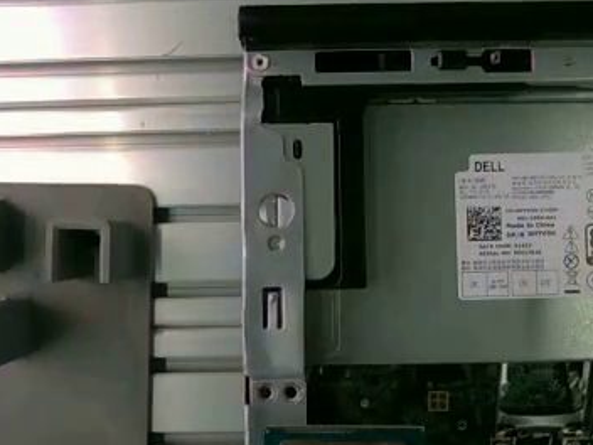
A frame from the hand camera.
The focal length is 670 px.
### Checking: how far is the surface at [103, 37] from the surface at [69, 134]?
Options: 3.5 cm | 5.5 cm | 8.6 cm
5.5 cm

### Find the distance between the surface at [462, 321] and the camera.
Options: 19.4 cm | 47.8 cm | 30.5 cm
19.4 cm

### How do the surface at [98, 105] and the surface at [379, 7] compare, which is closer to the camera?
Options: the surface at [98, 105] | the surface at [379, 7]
the surface at [379, 7]

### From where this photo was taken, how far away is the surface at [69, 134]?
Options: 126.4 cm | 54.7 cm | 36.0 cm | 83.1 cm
36.0 cm

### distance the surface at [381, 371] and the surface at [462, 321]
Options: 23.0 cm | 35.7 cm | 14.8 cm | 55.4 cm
14.8 cm

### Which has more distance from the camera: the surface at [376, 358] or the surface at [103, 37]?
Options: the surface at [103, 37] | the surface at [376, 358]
the surface at [103, 37]

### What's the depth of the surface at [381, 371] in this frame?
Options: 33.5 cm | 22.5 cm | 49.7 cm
33.5 cm

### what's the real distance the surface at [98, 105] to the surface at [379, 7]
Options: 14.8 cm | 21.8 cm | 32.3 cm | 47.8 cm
21.8 cm

